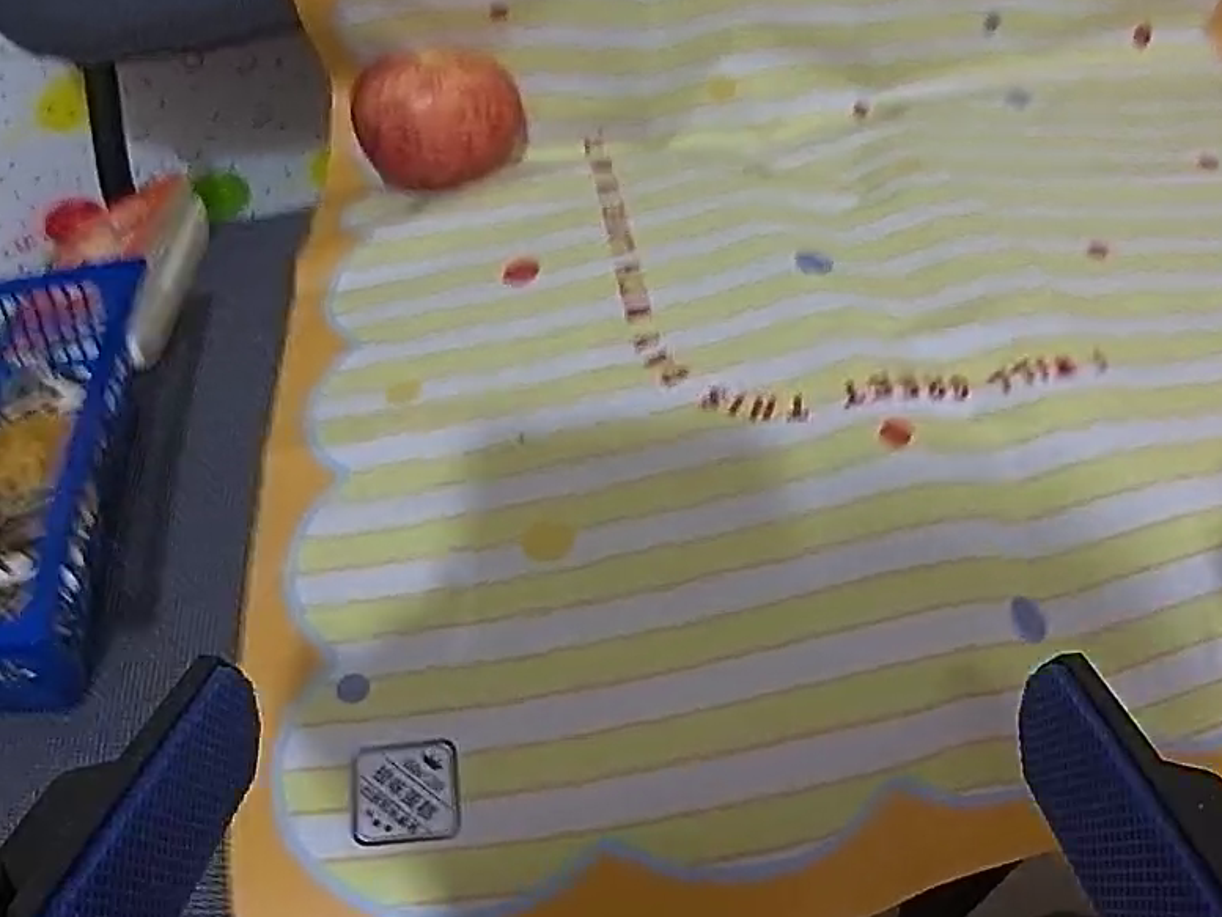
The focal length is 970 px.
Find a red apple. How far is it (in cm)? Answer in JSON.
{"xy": [436, 120], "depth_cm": 42.4}
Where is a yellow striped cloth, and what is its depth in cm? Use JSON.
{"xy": [900, 326], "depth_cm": 34.2}
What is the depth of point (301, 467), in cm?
32.4
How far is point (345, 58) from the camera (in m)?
0.458
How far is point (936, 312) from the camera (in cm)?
34.7
